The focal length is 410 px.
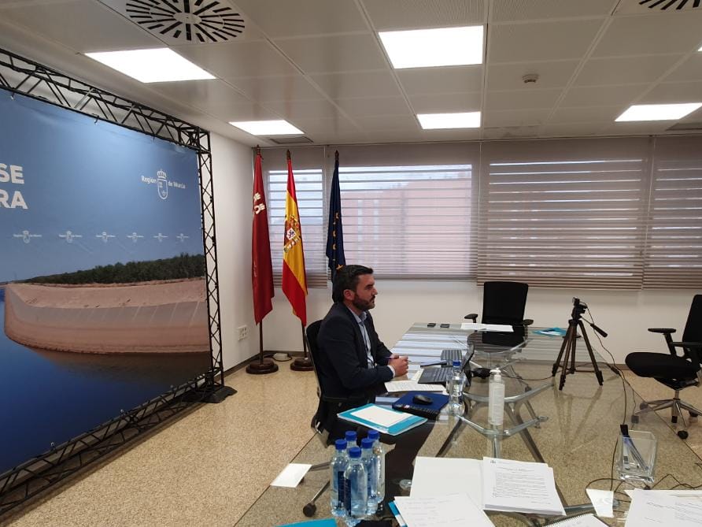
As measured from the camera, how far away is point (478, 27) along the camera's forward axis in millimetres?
2057

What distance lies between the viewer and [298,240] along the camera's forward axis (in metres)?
4.81

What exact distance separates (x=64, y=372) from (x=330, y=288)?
282 centimetres

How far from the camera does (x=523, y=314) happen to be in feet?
13.5

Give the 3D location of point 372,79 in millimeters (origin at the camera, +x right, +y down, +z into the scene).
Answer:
(178, -1268, 2807)

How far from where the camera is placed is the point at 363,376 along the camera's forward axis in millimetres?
2159

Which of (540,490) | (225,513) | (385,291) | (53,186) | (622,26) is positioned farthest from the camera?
(385,291)

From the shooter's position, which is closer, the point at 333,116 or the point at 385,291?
the point at 333,116

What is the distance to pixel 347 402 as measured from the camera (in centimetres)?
221

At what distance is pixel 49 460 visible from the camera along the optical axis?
278 cm

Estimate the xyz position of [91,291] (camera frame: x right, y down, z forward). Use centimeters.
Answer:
(-175, 19, 302)

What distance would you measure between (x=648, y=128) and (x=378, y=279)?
327 centimetres

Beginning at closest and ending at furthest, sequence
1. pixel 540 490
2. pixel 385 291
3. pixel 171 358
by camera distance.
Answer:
1. pixel 540 490
2. pixel 171 358
3. pixel 385 291

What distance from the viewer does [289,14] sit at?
202 centimetres

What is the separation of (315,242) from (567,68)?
3356 mm

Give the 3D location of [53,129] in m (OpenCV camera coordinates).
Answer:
(-1.84, -0.84, 2.78)

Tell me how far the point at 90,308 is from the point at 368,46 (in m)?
2.54

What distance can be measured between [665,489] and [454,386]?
36.6 inches

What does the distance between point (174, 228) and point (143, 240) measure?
13.8 inches

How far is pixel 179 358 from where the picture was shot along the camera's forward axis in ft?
12.2

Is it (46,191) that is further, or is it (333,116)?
(333,116)

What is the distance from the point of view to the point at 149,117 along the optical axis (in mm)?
3506

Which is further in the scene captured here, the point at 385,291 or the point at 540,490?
the point at 385,291
